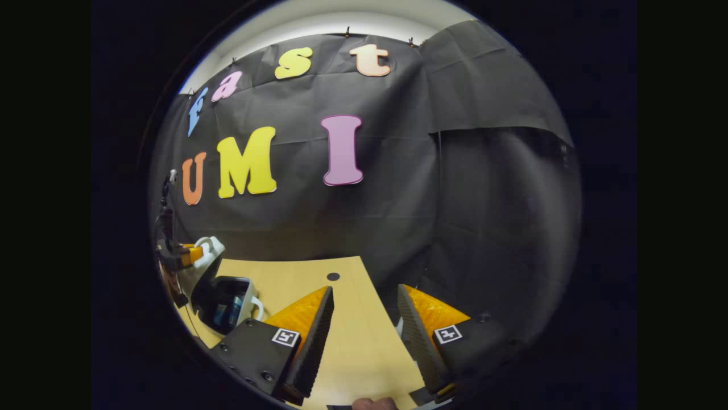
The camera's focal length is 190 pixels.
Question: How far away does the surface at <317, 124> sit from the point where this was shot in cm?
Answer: 66.9 cm

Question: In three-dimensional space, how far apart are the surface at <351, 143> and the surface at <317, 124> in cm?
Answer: 17.8 cm

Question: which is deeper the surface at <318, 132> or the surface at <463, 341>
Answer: the surface at <318, 132>

